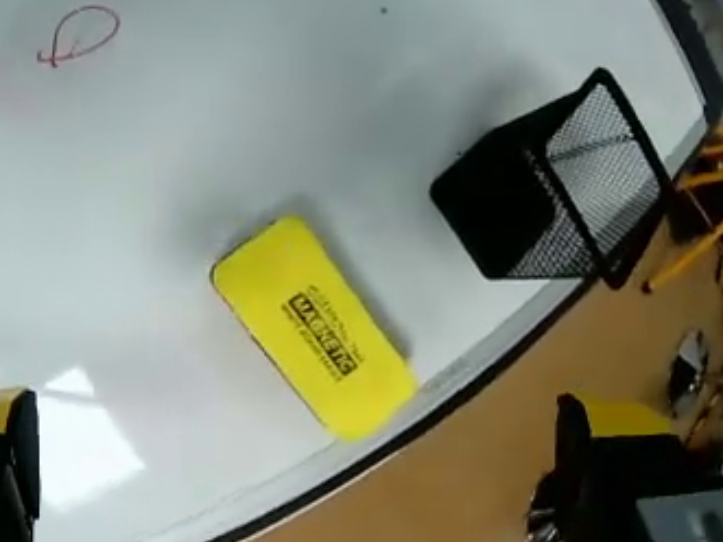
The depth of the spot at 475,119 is 10.7 inches.
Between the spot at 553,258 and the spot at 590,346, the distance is 53.1 inches.
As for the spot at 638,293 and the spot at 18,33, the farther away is the spot at 638,293.
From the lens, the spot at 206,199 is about 8.5 inches away.
